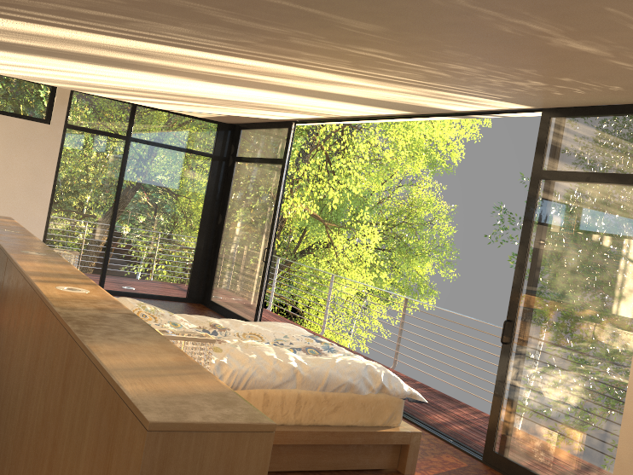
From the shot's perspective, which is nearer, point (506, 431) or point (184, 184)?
point (506, 431)

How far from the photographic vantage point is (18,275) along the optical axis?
378cm

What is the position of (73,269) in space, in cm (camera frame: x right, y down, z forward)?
(-128, 16, 406)

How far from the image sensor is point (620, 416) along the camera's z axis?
4256 millimetres

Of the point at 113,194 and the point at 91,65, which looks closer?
the point at 91,65

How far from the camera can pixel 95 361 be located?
86.1 inches

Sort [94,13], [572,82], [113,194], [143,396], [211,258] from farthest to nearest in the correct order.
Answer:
[211,258] → [113,194] → [572,82] → [94,13] → [143,396]

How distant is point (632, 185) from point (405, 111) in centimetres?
220

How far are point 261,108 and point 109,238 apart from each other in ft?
12.9

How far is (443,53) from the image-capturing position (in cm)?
275

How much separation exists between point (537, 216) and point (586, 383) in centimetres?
116

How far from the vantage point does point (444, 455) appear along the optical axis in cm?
521

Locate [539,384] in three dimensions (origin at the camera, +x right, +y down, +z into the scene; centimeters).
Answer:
(144, 94, 483)

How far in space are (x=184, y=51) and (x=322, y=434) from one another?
7.72 feet

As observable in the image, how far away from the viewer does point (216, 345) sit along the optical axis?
4.50 metres

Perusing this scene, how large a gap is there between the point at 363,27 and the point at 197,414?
1.25 m

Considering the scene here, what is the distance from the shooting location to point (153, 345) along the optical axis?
2.48 meters

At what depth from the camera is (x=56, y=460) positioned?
2.42 m

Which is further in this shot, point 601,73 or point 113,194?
point 113,194

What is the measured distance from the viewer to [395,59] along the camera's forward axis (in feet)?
9.79

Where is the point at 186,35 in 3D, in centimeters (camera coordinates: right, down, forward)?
(-45, -71, 264)

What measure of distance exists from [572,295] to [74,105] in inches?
270

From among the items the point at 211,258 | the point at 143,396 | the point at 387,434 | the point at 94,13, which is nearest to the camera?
the point at 143,396
